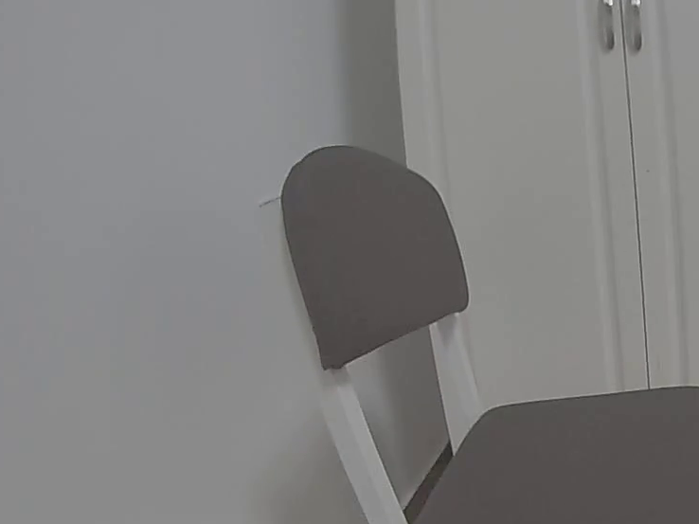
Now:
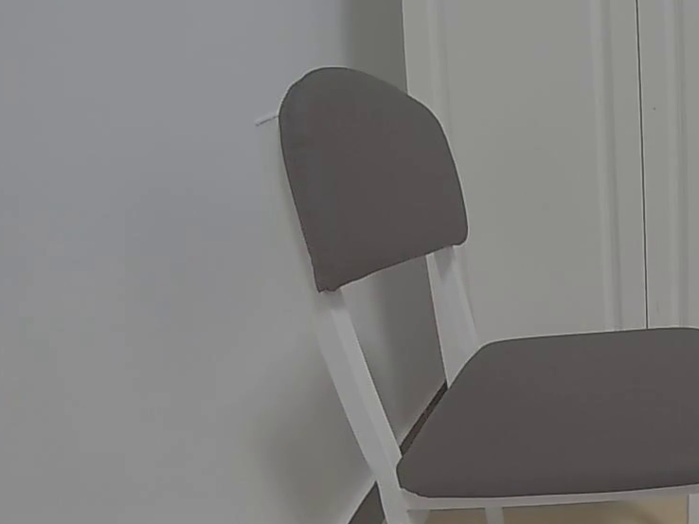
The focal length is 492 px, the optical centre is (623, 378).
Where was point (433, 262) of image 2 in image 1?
[435, 330]
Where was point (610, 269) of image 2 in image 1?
[610, 330]
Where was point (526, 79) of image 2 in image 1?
[521, 146]
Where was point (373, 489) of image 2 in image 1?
out of view
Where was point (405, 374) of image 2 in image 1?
[410, 441]
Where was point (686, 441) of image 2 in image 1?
[691, 505]
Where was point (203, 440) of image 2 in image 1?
[209, 507]
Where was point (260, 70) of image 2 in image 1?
[263, 140]
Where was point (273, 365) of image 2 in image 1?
[278, 432]
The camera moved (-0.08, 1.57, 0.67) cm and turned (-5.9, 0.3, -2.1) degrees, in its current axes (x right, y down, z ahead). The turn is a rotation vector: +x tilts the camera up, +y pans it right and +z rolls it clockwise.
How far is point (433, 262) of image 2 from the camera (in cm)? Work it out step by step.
In image 1: (435, 330)
Lens distortion: too large to triangulate
Estimated depth ~ 70.5 cm
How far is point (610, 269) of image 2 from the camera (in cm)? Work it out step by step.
In image 1: (610, 330)
Lens distortion: small
With the camera's turn undone = (610, 330) rotated by (5.9, -0.3, 2.1) degrees = (610, 278)
Disparity in y = 278 - 269 = 9 px, too small to triangulate
Estimated depth ~ 86.8 cm
